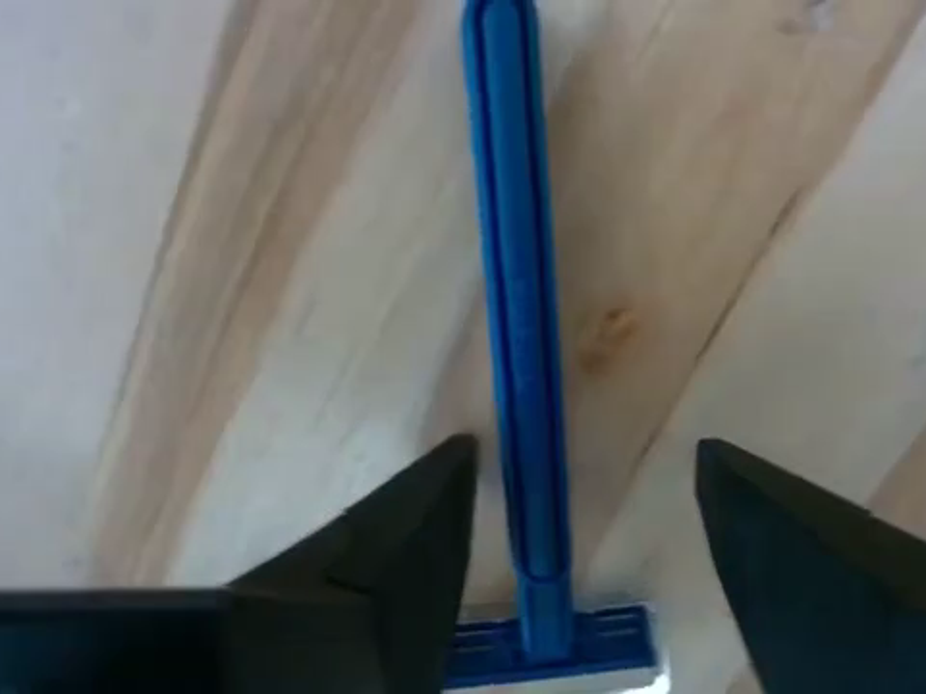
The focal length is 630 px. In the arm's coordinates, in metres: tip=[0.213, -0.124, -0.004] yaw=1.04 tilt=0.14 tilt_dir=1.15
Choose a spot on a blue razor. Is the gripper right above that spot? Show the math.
Blue razor: at (516, 347)
Where the gripper would land: (587, 462)
Offset right in the picture ≈ -0.013 m
Offset up in the picture ≈ 0.025 m
Picture right, in the arm's axes = (cos(yaw), sin(yaw)) = (cos(1.04), sin(1.04)) = (0.506, 0.862)
Picture up, in the arm's axes = (-sin(yaw), cos(yaw)) = (-0.862, 0.506)
Move = offset right × picture right + offset up × picture up = -0.013 × (0.506, 0.862) + 0.025 × (-0.862, 0.506) = (-0.028, 0.001) m
Target = tip + move = (0.213, -0.124) + (-0.028, 0.001) = (0.185, -0.123) m
Distance to move = √((-0.028)² + 0.001²) = 0.028 m
Lined up (within 0.02 m)? 0.028 ≥ 0.02, so no
